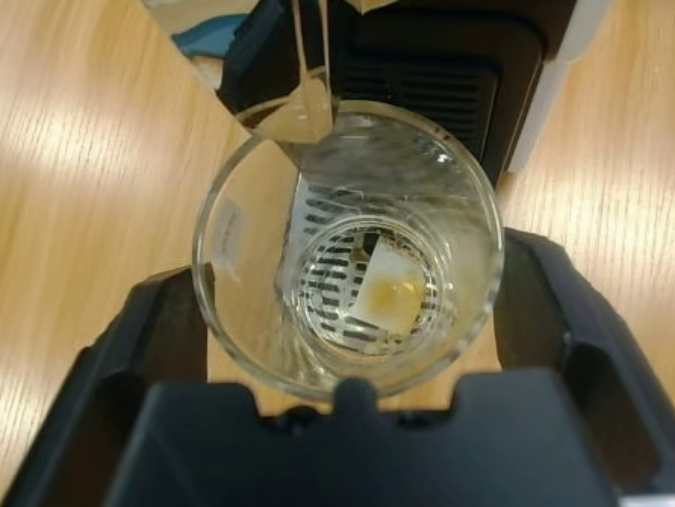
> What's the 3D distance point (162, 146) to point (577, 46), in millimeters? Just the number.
218
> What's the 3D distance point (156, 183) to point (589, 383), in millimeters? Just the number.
235
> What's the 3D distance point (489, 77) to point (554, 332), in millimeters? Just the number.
61
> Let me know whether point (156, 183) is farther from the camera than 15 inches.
Nope.
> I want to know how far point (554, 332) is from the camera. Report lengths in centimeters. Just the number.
8
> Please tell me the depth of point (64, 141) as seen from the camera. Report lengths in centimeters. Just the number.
27
